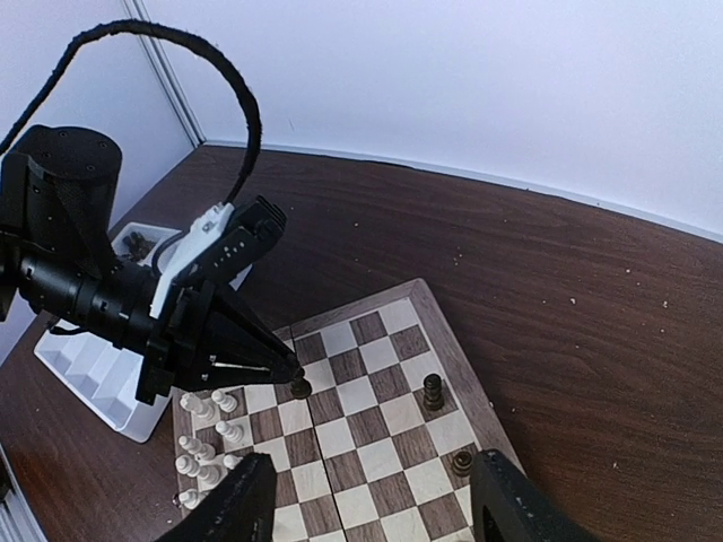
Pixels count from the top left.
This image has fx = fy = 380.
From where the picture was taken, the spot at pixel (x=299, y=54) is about 53 cm away.
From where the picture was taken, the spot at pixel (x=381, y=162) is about 58 cm away.
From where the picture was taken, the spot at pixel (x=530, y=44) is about 36 cm away.
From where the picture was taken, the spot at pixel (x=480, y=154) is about 51 cm away.
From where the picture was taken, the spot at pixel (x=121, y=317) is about 20 cm away.
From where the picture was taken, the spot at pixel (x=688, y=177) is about 36 cm away.
